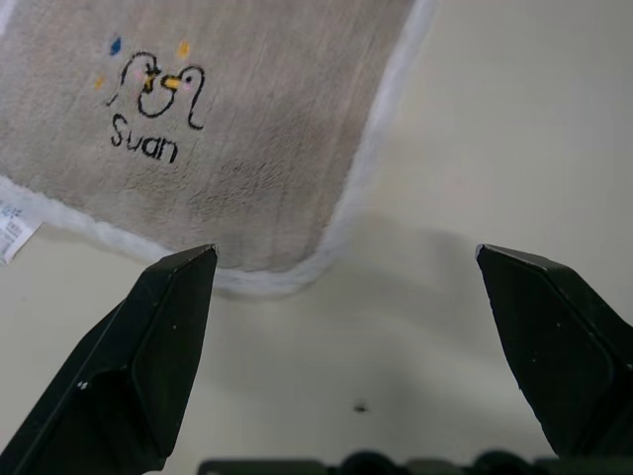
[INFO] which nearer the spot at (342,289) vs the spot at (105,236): the spot at (342,289)
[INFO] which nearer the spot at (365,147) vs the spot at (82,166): the spot at (365,147)
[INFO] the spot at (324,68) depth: 15.5 cm
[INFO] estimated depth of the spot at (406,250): 13.8 cm
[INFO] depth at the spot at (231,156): 15.7 cm
